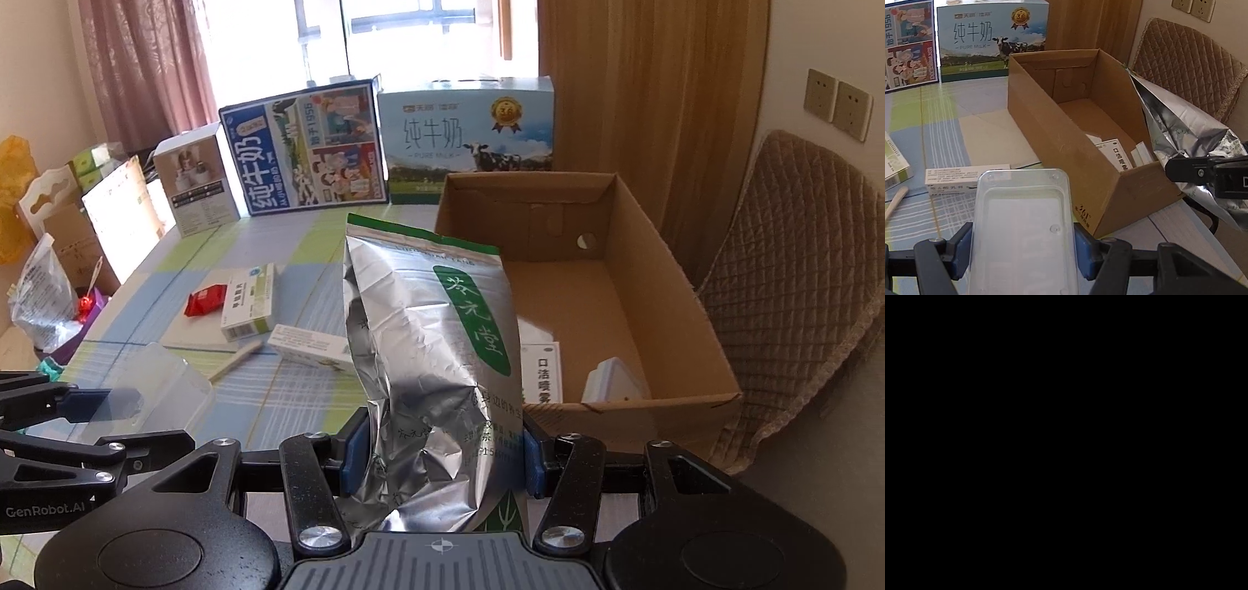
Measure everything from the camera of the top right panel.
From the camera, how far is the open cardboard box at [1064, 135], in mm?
Close to 352 millimetres.

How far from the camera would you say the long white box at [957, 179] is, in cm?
Depth: 34.7 centimetres.

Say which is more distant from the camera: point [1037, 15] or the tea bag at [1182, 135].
Point [1037, 15] is the farther one.

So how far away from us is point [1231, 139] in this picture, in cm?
Its depth is about 18.7 centimetres.

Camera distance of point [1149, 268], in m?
It's roughly 0.090 metres from the lens.

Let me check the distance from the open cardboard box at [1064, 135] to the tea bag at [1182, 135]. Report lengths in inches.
Approximately 7.2 inches.

